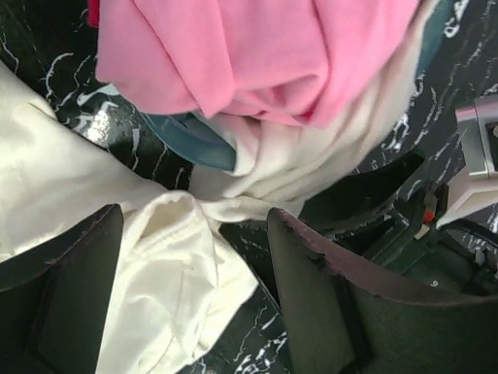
the pink cloth at (268,25) depth along approach from the jaw tips (m) = 0.082
the pink cloth at (268,25) offset left or right of the jaws (m; positive means right) = +0.033
